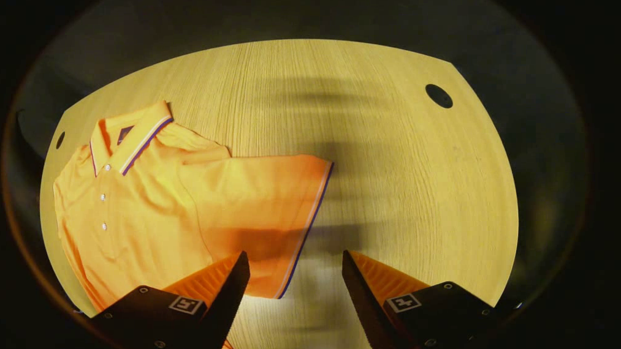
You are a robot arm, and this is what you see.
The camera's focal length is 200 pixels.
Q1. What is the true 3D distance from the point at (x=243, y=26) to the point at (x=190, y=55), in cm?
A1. approx. 11.8 centimetres

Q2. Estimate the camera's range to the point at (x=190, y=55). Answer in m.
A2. approx. 0.245 metres

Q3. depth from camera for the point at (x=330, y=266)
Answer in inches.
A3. approx. 6.2 inches

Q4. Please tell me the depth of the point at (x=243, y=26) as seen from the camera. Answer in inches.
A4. approx. 8.6 inches

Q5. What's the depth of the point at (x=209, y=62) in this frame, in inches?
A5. approx. 9.4 inches

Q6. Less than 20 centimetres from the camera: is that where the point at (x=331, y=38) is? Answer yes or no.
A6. no

